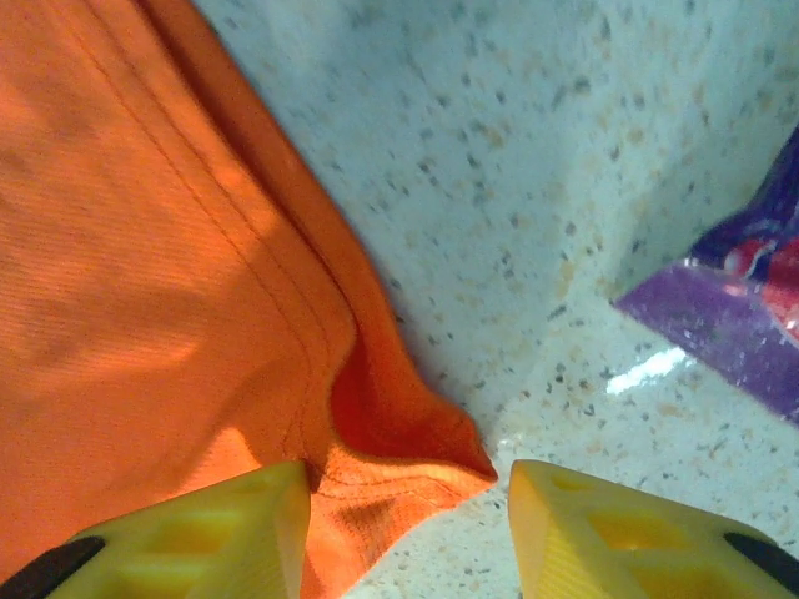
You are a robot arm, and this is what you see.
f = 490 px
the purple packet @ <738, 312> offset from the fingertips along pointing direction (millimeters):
10
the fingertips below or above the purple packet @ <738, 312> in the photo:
below
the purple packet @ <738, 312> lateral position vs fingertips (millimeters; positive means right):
59
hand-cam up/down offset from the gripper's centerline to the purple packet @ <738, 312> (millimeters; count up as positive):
32
